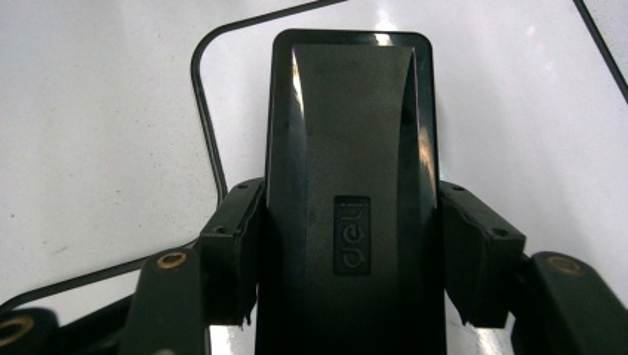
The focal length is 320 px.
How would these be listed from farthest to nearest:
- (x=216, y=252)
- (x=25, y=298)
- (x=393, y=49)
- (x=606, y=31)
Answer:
(x=606, y=31) > (x=25, y=298) > (x=393, y=49) > (x=216, y=252)

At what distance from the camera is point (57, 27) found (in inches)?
5.39

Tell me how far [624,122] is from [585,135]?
0.02 meters

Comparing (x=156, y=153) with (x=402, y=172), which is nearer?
(x=402, y=172)

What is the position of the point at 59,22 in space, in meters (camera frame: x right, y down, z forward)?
(-0.109, -0.066, 0.137)

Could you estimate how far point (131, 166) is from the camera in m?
0.12

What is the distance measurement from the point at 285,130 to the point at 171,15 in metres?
0.10

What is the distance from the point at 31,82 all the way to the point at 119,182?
0.06m

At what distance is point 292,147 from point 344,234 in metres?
0.02

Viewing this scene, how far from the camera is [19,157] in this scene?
125mm

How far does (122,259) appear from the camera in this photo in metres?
0.12

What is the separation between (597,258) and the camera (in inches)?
4.49

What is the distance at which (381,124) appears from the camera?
79 millimetres

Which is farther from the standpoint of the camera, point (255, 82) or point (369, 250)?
point (255, 82)

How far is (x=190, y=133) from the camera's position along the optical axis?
0.13 meters

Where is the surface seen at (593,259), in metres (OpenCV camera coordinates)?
(0.100, 0.029, 0.114)

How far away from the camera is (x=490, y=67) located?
12.9 centimetres

